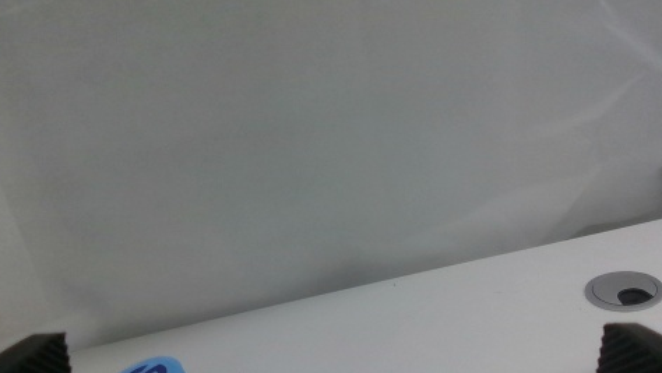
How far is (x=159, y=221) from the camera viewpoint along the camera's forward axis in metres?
0.568

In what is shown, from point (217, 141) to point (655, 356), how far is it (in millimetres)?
475

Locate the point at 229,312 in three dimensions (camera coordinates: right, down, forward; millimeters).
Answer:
(-98, 122, 607)

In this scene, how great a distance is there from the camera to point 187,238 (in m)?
0.576

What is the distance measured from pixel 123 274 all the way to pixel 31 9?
242 millimetres

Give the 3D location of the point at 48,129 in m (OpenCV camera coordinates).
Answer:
(-0.240, -0.049, 0.530)

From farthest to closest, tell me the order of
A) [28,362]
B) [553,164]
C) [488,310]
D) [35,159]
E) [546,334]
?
[553,164], [35,159], [488,310], [546,334], [28,362]

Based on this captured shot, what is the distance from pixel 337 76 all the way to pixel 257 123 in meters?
0.079

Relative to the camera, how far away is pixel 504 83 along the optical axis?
0.560m

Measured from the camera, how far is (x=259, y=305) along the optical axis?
0.607 meters

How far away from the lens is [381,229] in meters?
0.590

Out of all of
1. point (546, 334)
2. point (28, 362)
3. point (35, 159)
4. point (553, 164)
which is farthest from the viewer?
point (553, 164)

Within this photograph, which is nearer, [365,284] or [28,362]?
[28,362]

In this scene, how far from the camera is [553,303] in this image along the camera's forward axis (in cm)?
49.3

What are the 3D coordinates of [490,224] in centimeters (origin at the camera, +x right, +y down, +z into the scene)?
(15.1, 3.6, 60.4)

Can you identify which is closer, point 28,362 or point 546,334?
point 28,362

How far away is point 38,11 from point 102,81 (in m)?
0.070

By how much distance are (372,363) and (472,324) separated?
8.5 cm

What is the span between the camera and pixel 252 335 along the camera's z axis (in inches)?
21.57

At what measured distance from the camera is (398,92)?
0.548m

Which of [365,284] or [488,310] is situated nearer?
[488,310]

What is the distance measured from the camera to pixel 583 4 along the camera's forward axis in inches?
21.66

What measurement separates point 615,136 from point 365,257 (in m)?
0.254
